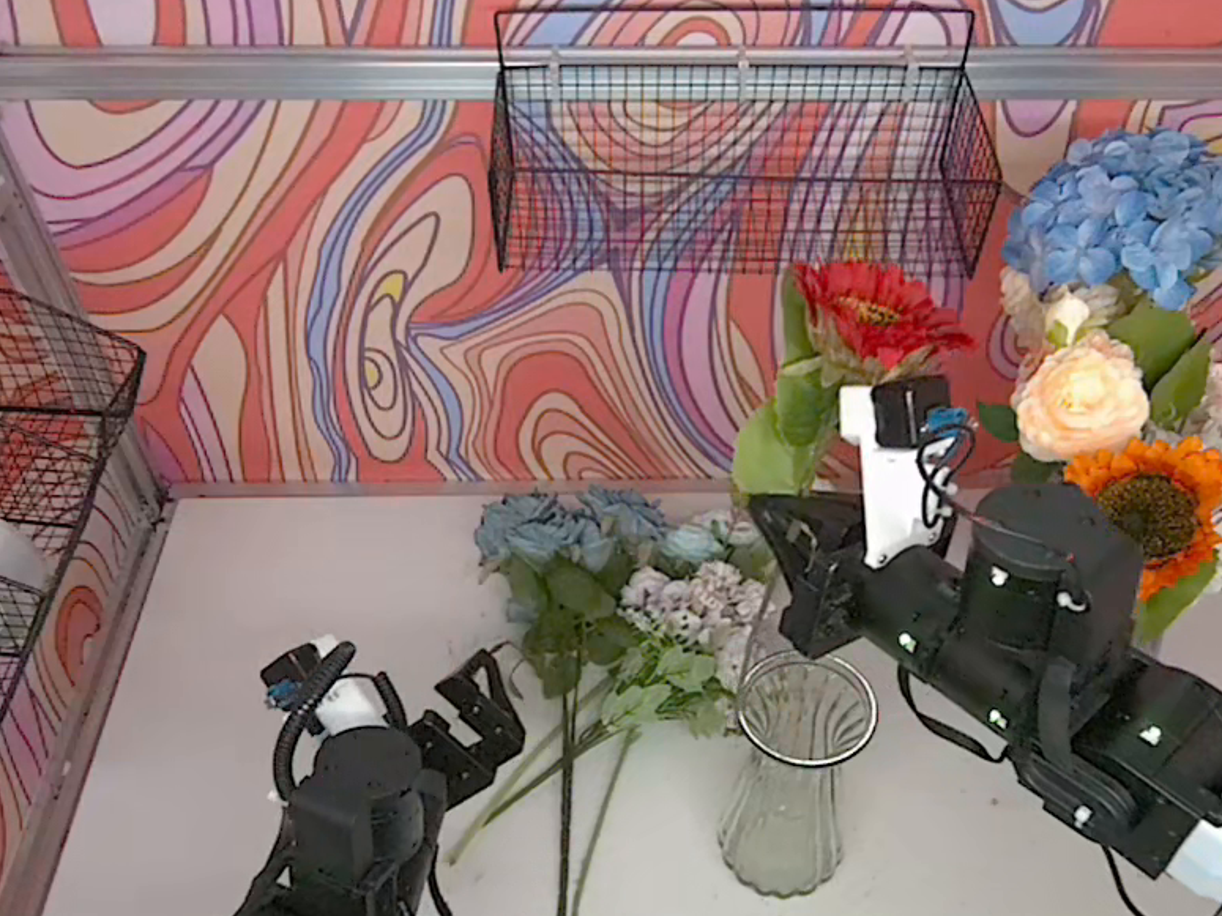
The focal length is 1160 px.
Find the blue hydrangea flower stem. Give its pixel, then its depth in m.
(1153, 208), 0.754 m
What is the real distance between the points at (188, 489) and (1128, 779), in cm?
106.6
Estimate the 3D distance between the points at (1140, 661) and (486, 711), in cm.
38.3
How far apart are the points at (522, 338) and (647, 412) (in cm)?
15.7
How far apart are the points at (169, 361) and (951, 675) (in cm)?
90.8
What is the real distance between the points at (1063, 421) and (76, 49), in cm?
80.7
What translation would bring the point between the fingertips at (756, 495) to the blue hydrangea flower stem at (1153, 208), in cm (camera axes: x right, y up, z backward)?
26.7, 19.5, -8.3
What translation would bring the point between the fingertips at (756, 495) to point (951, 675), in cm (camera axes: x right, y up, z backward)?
8.5, -9.7, 11.0
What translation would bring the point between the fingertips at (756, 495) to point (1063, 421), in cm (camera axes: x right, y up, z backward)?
19.8, 5.1, -5.4
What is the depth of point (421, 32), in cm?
93.1
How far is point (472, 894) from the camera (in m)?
0.943
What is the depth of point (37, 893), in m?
0.956
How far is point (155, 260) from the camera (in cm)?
106.9
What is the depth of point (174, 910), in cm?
63.1
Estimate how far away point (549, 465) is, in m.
1.269
